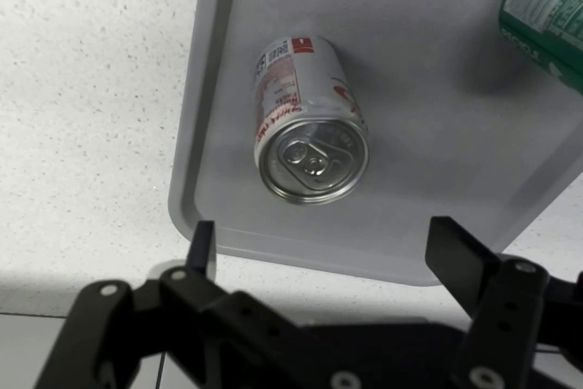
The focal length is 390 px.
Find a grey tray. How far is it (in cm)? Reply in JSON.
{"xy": [478, 123], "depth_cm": 29.1}
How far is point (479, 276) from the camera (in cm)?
12.3
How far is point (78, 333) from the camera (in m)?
0.089
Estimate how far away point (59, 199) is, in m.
0.349
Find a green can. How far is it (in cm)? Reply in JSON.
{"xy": [544, 25], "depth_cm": 19.8}
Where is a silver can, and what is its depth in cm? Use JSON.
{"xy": [312, 145], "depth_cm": 18.0}
